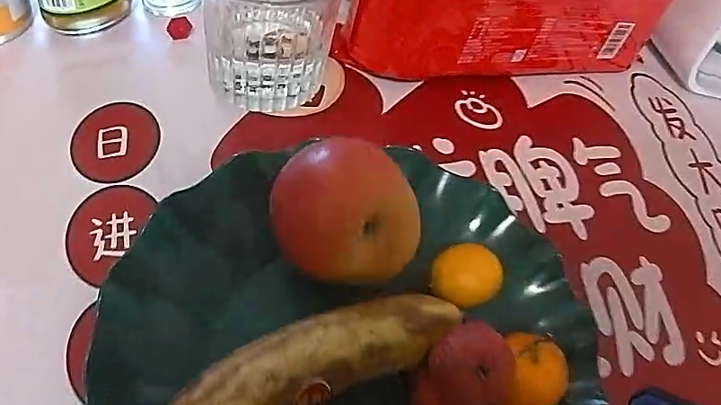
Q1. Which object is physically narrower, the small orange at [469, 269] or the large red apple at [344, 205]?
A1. small orange

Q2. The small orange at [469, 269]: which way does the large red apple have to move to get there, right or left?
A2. right

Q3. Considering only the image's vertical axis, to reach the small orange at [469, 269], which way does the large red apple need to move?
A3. down

